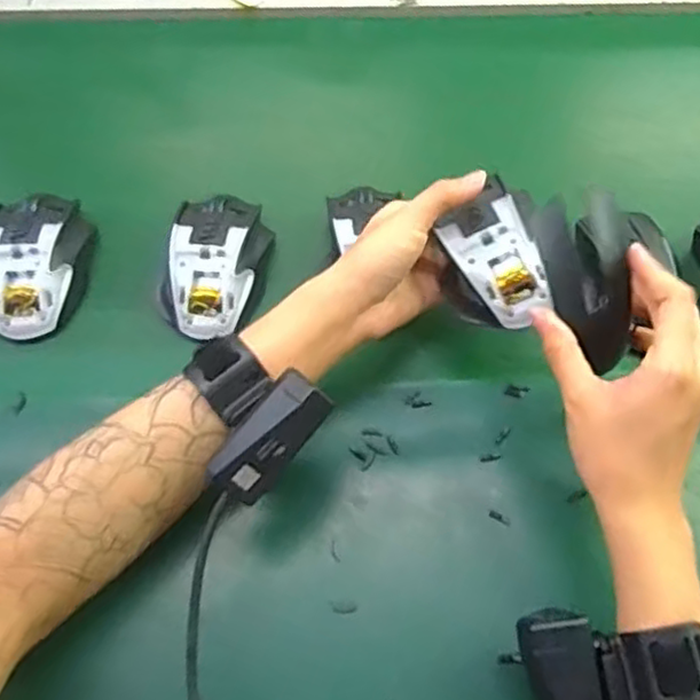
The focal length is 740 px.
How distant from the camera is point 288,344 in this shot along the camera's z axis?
16.78 inches

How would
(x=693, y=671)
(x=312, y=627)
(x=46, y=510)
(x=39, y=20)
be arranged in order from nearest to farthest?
(x=693, y=671), (x=46, y=510), (x=312, y=627), (x=39, y=20)

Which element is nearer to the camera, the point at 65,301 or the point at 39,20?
the point at 65,301

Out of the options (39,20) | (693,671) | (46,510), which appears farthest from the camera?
(39,20)

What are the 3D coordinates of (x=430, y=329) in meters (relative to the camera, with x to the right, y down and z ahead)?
(0.060, -0.017, 0.536)

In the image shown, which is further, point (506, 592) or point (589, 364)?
point (506, 592)

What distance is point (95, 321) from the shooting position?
1.794ft

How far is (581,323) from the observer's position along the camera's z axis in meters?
0.40

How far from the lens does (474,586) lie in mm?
437

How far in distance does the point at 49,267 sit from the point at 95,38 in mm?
282

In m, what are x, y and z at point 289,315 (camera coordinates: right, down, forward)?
(-0.034, -0.022, 0.432)

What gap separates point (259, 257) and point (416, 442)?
17.5 cm

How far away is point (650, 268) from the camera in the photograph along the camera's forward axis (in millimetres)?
377

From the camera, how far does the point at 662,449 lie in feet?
1.19

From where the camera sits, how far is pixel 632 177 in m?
0.62

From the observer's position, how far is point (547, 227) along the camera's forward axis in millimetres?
393

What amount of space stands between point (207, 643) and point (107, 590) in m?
0.06

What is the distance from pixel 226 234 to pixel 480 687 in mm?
330

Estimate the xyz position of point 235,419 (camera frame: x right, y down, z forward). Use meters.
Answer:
(-0.060, 0.035, 0.404)

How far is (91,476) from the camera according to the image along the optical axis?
15.62 inches

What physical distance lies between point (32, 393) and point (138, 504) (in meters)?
0.16

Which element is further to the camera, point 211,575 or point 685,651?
point 211,575

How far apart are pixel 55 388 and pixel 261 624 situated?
8.62 inches
